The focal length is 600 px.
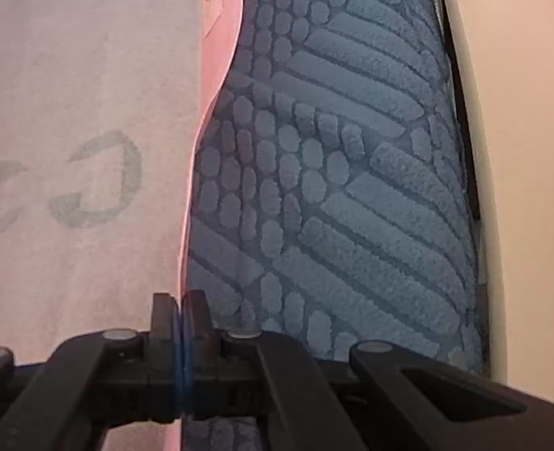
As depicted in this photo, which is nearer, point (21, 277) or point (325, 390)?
point (325, 390)

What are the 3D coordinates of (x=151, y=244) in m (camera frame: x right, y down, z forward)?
(-0.045, 0.007, 0.217)

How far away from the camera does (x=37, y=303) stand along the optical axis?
0.726 feet

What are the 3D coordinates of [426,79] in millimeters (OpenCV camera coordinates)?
(58, -54, 220)

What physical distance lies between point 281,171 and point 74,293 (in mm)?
90

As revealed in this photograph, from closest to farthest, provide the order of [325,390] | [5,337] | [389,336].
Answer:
[325,390] < [389,336] < [5,337]

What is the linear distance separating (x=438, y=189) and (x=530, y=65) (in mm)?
66

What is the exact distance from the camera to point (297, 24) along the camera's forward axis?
24.5 centimetres

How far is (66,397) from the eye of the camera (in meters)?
0.07

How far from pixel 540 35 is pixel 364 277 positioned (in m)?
0.12

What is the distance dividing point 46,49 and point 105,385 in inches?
9.44

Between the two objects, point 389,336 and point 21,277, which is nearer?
point 389,336

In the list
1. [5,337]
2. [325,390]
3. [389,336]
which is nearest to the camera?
[325,390]

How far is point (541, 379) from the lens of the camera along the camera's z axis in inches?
6.52

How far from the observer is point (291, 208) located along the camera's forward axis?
0.21 meters

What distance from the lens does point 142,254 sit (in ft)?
0.71

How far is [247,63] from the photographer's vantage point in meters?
0.24

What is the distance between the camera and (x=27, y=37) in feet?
0.94

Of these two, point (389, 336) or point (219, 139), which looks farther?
point (219, 139)

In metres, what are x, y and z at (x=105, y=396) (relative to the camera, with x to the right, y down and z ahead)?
(-0.026, 0.027, 0.089)

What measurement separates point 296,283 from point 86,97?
133mm

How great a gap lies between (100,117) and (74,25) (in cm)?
6.6

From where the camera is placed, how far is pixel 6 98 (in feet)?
0.90
